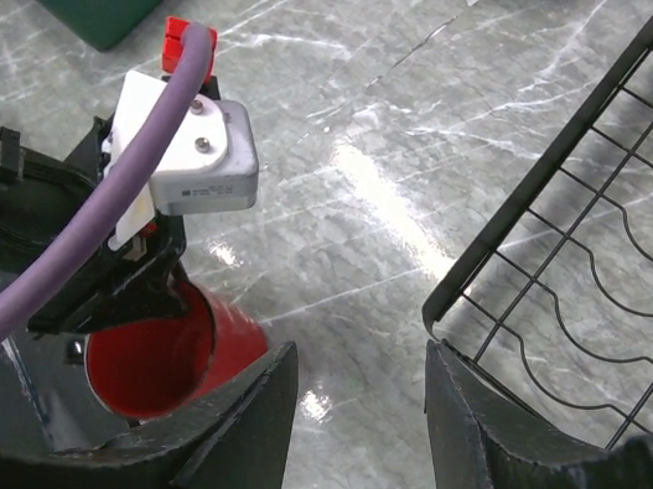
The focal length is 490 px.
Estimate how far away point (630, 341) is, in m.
0.308
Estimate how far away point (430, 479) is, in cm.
31.4
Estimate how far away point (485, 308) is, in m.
0.333
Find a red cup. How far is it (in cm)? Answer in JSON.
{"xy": [150, 365], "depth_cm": 34.2}
